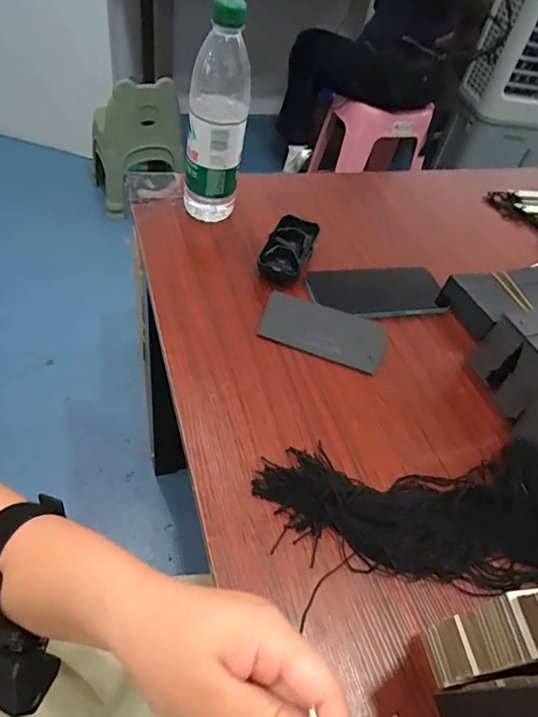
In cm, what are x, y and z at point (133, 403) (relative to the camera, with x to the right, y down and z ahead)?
(-36.2, 12.2, 126.7)

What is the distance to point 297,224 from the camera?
594 millimetres

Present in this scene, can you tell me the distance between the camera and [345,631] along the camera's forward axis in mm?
332

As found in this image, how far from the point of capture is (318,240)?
1.964ft

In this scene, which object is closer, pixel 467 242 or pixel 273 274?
pixel 273 274

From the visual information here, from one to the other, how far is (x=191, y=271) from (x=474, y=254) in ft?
1.383

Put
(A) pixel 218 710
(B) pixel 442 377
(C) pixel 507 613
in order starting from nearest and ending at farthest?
(A) pixel 218 710, (C) pixel 507 613, (B) pixel 442 377

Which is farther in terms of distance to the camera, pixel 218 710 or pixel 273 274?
pixel 273 274

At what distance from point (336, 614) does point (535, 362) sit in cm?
28.0

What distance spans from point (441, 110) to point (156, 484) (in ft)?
6.004

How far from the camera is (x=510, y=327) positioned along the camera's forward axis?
0.470 m

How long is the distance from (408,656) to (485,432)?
0.229 m

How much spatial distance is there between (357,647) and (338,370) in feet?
0.801

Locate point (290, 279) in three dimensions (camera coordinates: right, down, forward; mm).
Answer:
(24, -89, 552)

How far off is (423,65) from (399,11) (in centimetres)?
15.9

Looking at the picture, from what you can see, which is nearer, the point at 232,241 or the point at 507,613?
the point at 507,613

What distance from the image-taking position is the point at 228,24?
47.5cm

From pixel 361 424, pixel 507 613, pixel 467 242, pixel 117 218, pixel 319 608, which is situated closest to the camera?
pixel 507 613

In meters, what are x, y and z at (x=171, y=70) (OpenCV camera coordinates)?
(-0.310, -0.907, 1.534)

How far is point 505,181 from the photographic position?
782 mm

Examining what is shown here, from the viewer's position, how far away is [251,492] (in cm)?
38.3

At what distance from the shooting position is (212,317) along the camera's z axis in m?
0.522

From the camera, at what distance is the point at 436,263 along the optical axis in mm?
710
